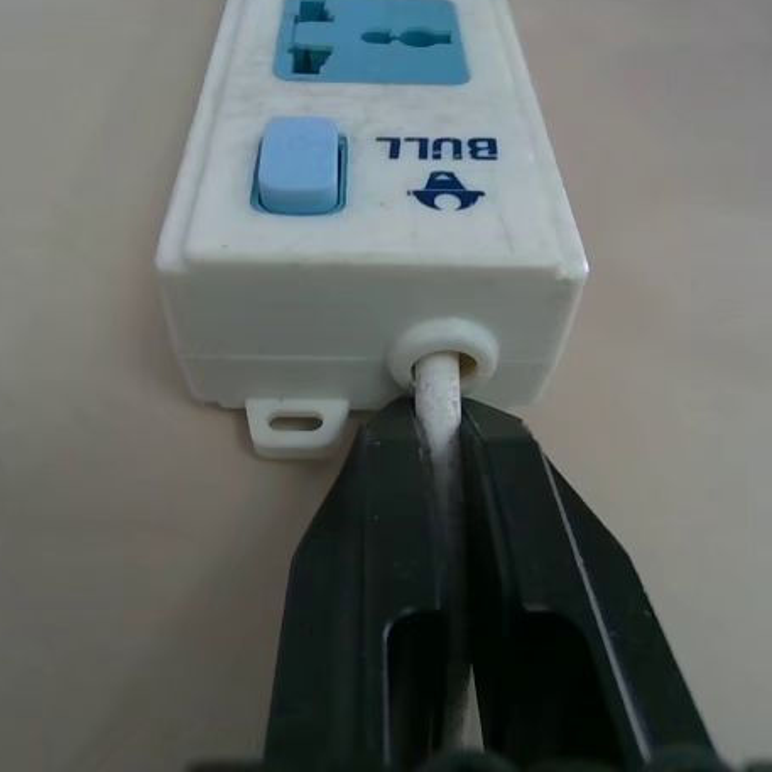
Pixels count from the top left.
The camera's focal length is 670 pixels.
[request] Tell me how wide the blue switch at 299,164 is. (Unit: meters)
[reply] 0.012 m
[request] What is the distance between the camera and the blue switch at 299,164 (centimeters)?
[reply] 9.5 cm
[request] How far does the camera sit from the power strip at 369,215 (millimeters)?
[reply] 94 mm
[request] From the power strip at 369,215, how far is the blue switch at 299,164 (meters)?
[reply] 0.012 m
